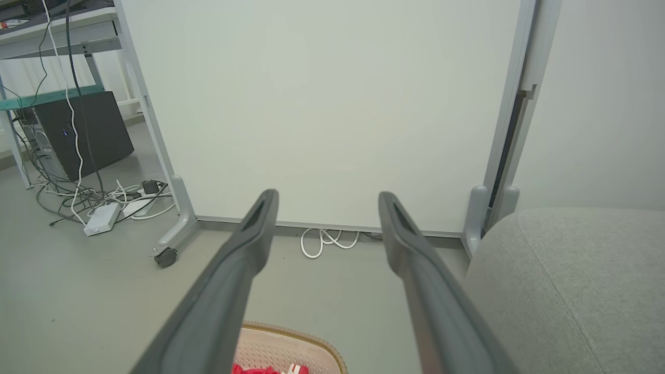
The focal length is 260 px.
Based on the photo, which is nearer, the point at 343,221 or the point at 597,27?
the point at 597,27

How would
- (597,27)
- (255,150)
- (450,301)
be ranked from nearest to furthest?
(450,301) < (597,27) < (255,150)

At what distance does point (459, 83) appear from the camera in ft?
1.908

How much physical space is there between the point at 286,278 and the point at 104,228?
0.843 metres

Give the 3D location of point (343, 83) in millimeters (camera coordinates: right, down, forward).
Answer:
(32, -252, 630)

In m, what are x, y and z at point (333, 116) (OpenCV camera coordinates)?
(0.009, -0.182, 0.673)

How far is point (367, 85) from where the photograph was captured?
0.622 m

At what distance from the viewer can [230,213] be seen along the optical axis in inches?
35.58

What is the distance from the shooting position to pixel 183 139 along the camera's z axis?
796 mm

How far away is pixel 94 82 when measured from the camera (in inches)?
68.28

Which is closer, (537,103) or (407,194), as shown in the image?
(537,103)

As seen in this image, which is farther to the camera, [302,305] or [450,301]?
[302,305]

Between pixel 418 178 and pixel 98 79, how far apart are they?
2245mm

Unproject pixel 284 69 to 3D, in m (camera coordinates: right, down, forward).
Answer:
(-0.116, -0.293, 0.641)

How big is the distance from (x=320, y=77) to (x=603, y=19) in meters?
0.604

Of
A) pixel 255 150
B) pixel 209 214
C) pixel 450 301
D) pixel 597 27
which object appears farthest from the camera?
pixel 209 214

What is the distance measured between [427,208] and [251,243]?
29.08 inches

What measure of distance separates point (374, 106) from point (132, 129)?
307.7cm

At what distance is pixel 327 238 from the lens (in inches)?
35.26

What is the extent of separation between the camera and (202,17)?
0.618 meters

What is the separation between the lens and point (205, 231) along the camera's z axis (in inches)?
38.63

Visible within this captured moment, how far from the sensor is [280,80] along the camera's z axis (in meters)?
0.654

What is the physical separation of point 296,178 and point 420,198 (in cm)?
37.4
